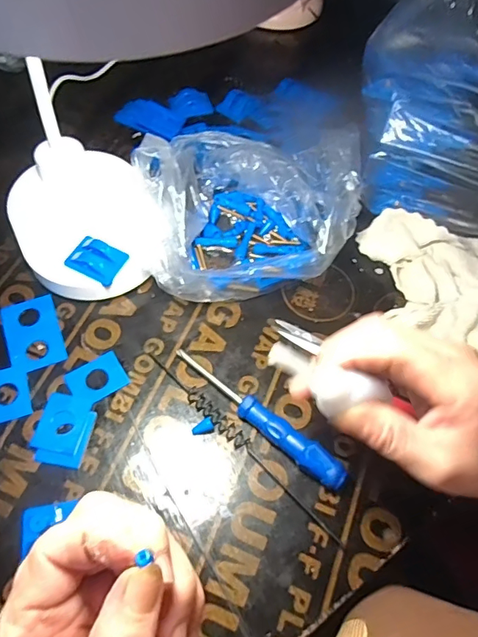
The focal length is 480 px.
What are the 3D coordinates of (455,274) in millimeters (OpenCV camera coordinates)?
(184, -37, 404)

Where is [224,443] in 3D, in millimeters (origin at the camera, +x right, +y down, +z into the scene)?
(-10, 90, 342)

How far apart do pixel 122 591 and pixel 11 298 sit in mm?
297

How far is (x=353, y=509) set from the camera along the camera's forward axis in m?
0.327

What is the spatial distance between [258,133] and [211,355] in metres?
0.263

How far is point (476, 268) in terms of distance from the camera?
0.395 metres

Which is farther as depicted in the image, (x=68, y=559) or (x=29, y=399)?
(x=29, y=399)

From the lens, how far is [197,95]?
531 millimetres

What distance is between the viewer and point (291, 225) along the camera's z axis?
16.95 inches

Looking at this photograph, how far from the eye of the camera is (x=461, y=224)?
0.432 meters

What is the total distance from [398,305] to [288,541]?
0.694ft

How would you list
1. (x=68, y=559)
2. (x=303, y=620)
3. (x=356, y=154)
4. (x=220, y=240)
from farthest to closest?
(x=220, y=240) → (x=356, y=154) → (x=303, y=620) → (x=68, y=559)

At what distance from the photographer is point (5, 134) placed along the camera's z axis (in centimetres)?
49.5

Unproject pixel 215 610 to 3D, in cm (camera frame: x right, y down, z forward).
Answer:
(-1.5, 18.0, 29.3)

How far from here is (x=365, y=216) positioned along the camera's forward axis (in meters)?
0.444

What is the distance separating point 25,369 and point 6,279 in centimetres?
9.1

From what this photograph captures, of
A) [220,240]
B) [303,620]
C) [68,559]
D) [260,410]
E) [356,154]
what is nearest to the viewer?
[68,559]

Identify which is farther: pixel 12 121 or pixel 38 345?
pixel 12 121

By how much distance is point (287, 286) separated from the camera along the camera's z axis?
415mm

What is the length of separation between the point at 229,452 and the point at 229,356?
0.078m

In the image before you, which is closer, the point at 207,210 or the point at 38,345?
the point at 38,345

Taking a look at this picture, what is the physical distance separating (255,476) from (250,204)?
24.9 cm

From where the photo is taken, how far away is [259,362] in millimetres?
379
